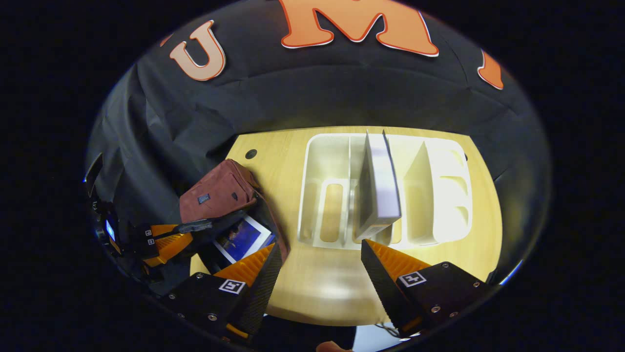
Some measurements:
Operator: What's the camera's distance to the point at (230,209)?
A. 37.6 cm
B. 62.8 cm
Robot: A
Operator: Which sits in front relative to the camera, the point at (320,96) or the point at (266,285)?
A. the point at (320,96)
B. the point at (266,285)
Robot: B
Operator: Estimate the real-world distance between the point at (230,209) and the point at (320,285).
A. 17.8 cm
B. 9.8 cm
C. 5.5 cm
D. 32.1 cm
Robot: D
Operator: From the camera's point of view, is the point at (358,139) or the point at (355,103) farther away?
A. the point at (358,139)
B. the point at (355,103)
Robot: B
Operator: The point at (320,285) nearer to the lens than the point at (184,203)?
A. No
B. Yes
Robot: B
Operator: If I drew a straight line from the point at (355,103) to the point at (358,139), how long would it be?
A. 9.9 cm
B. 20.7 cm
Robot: B
